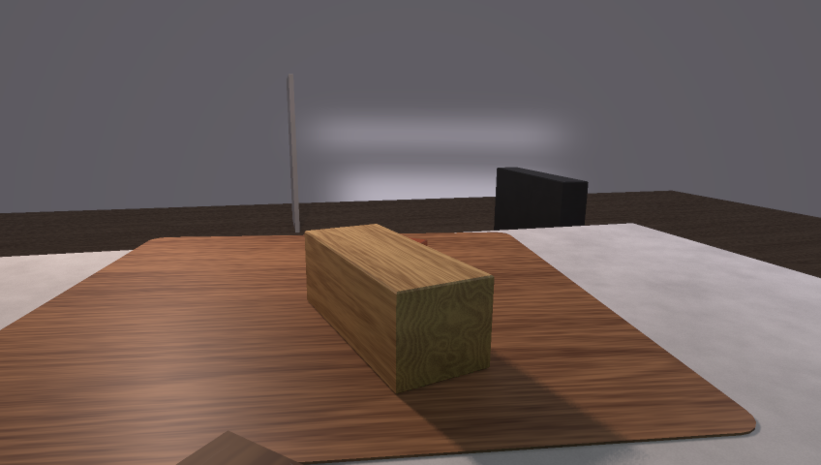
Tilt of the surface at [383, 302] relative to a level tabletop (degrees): 90°
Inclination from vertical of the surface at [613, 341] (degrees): 90°
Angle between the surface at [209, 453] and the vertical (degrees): 90°
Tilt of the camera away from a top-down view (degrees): 77°
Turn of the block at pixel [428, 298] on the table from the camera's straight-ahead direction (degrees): 29°
